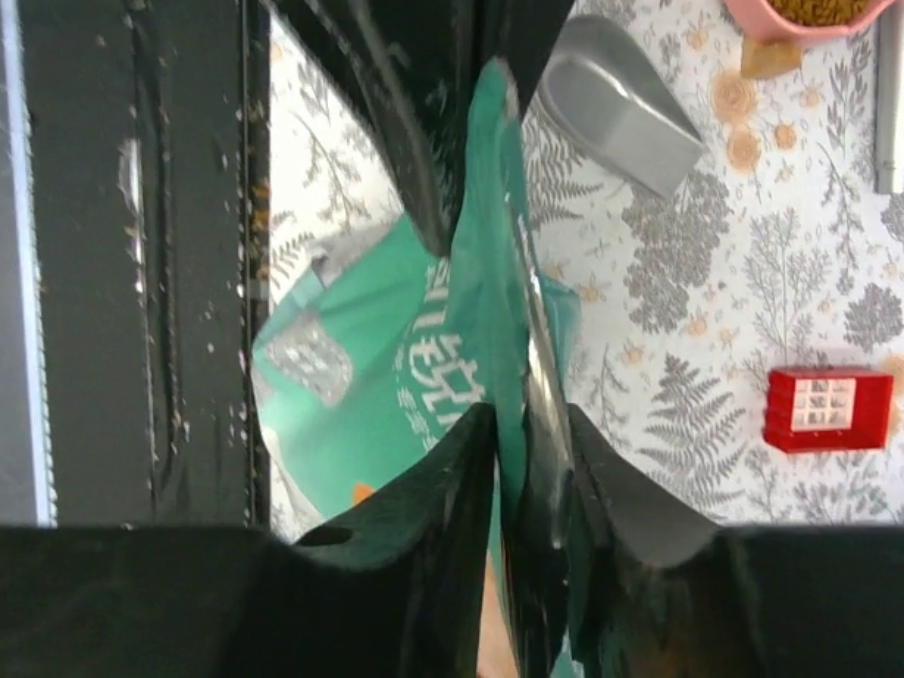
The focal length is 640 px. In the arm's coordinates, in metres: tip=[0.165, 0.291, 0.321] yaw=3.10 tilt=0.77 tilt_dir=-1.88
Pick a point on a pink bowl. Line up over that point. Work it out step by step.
Pink bowl: pixel (762, 22)
Where the gripper would land: (422, 299)
Gap right in the picture ~ 0.238 m
Gap up in the picture ~ 0.190 m
Picture right, in the arm's axes = (cos(yaw), sin(yaw)) = (cos(3.10), sin(3.10)) = (-0.999, 0.042)
Picture up, in the arm's axes = (-sin(yaw), cos(yaw)) = (-0.042, -0.999)
Move = gap right * picture right + gap up * picture up = 0.238 * (-0.999, 0.042) + 0.190 * (-0.042, -0.999) = (-0.246, -0.180) m
Target = tip + move = (0.165, 0.291) + (-0.246, -0.180) = (-0.081, 0.111) m
Distance to move = sqrt((-0.246)**2 + (-0.180)**2) = 0.305 m
Lined up before the move (within 0.02 m)? 0.305 >= 0.02, so no
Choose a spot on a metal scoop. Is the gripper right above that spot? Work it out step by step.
Metal scoop: pixel (606, 97)
Where the gripper would land: (422, 299)
Gap right in the picture ~ 0.135 m
Gap up in the picture ~ 0.142 m
Picture right, in the arm's axes = (cos(yaw), sin(yaw)) = (cos(3.10), sin(3.10)) = (-0.999, 0.042)
Picture up, in the arm's axes = (-sin(yaw), cos(yaw)) = (-0.042, -0.999)
Move = gap right * picture right + gap up * picture up = 0.135 * (-0.999, 0.042) + 0.142 * (-0.042, -0.999) = (-0.141, -0.136) m
Target = tip + move = (0.165, 0.291) + (-0.141, -0.136) = (0.024, 0.155) m
Distance to move = sqrt((-0.141)**2 + (-0.136)**2) = 0.196 m
Lined up (within 0.02 m)? 0.196 >= 0.02, so no
